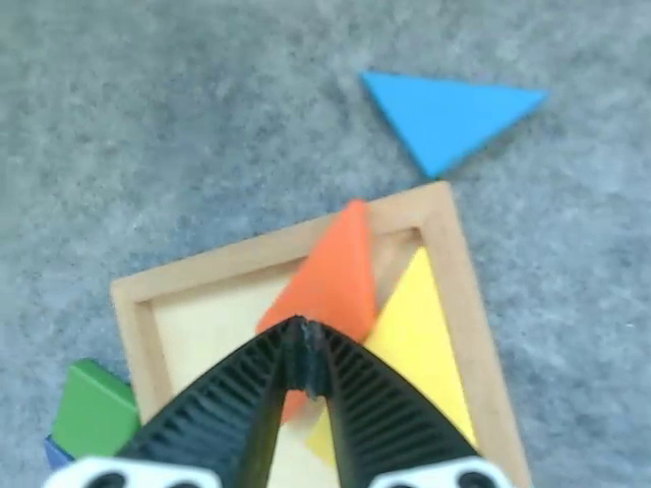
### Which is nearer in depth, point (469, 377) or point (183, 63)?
Point (469, 377)

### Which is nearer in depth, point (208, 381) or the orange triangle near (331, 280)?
Point (208, 381)

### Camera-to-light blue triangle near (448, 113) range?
137 millimetres

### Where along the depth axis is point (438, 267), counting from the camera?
140 millimetres

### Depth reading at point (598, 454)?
127 millimetres

